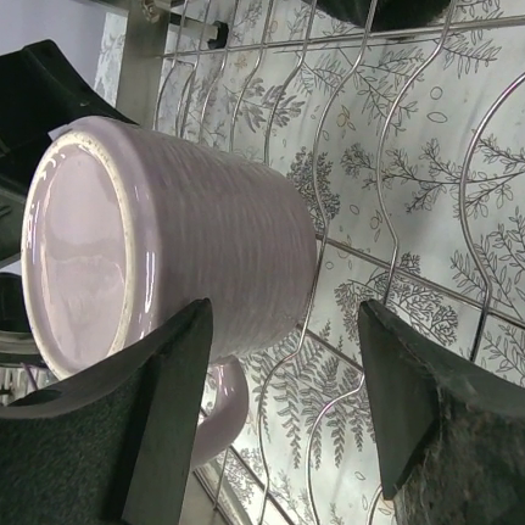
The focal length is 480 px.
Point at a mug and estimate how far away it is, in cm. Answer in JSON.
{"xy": [145, 222], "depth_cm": 13.7}
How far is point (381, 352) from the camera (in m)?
0.116
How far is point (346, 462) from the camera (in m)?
0.247
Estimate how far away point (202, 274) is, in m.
0.149
